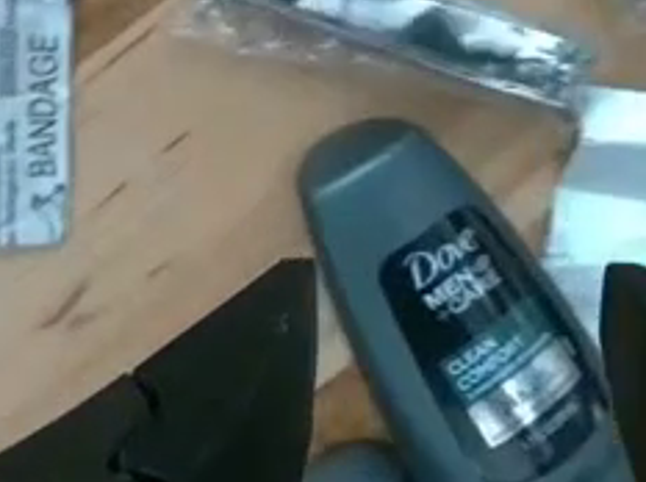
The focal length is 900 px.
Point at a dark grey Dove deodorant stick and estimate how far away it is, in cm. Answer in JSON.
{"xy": [469, 347], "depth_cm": 17.0}
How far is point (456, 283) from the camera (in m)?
0.172
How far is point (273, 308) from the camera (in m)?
0.088
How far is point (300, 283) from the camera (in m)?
0.095
